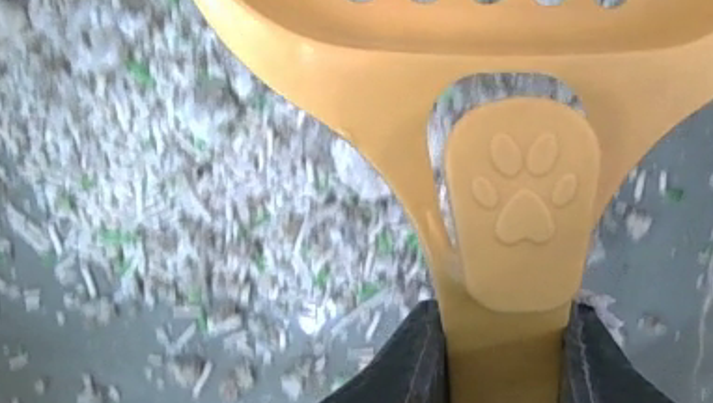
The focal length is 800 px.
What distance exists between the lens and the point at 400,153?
11.3 cm

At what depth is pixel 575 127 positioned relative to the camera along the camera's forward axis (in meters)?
0.102

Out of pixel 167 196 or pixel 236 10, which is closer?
pixel 236 10

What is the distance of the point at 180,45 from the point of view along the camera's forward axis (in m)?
0.206

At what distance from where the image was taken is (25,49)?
21.8 cm

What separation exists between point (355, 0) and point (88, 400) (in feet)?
0.540

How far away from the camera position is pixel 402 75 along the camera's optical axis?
0.363 ft

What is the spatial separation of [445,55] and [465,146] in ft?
0.046

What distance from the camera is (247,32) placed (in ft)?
0.368

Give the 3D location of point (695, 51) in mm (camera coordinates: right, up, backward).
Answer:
(46, 21, -104)

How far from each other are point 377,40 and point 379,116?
0.038 ft

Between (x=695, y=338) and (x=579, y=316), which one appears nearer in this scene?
(x=579, y=316)

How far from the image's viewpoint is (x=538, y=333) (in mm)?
114

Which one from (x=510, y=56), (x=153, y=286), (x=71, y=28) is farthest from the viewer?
(x=153, y=286)

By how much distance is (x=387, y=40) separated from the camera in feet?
0.381

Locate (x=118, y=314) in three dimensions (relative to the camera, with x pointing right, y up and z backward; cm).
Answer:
(-6.4, -3.2, -23.6)

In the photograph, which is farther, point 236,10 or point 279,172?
point 279,172

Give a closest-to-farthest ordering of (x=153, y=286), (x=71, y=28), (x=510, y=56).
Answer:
(x=510, y=56)
(x=71, y=28)
(x=153, y=286)

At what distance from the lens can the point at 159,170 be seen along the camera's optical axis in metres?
0.219

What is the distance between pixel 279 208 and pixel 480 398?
11.1 cm

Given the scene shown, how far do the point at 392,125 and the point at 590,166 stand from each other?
0.091 ft

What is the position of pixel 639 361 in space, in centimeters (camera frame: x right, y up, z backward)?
(8.4, -4.8, -22.8)

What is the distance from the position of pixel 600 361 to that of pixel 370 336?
131 millimetres
